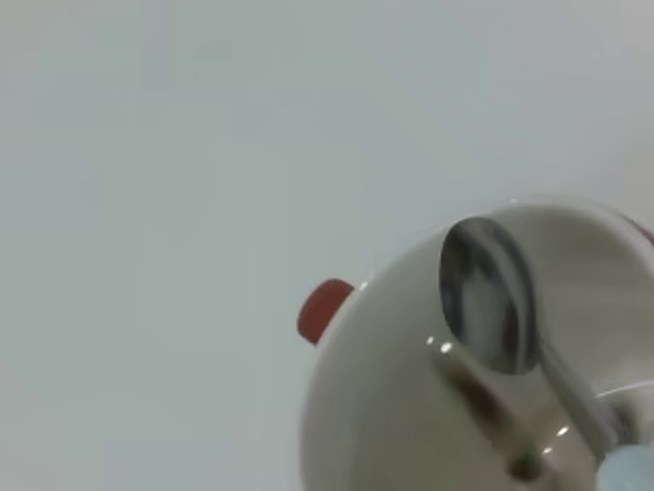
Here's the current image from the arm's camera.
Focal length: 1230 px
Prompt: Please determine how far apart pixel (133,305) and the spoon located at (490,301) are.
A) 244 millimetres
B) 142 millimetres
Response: A

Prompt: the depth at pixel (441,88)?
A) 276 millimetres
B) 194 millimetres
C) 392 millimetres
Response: C

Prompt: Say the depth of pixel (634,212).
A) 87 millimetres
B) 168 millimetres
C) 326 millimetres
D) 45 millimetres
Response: C

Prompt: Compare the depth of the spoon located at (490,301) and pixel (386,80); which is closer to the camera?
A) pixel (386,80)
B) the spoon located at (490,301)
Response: B

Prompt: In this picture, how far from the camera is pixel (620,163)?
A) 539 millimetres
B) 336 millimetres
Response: B

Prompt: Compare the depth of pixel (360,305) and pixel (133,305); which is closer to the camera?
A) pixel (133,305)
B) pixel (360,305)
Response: B

